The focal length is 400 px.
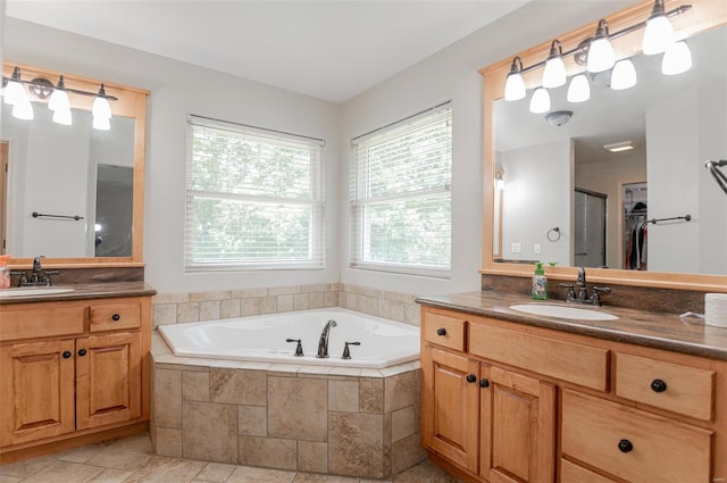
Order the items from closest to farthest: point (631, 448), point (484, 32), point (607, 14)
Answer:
1. point (631, 448)
2. point (607, 14)
3. point (484, 32)

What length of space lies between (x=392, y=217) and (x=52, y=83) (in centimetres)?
249

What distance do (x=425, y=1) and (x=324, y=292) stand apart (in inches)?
94.2

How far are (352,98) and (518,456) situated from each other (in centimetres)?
303

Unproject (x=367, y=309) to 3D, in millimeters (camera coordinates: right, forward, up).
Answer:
(33, 3377, -574)

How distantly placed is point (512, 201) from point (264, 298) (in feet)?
6.78

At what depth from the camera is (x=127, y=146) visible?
2.81 meters

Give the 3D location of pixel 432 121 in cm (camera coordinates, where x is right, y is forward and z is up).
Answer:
(50, 289, 87)

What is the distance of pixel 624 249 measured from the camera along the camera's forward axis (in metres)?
1.90

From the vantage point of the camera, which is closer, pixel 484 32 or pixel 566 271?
pixel 566 271

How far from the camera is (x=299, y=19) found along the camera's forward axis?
2422 mm

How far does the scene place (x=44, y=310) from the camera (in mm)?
2105

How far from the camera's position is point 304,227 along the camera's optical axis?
11.9ft

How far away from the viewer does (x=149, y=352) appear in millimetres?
2381

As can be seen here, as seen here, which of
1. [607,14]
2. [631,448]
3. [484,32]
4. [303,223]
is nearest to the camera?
[631,448]

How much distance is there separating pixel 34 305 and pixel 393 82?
275cm

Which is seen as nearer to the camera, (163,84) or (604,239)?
(604,239)

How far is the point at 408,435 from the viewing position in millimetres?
2076

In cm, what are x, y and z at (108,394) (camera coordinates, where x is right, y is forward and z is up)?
(-144, 227, -87)

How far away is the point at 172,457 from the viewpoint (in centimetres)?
214

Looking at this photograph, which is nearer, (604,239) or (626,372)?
(626,372)

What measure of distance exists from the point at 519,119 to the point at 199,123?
7.48 feet

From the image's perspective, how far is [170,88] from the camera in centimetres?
293
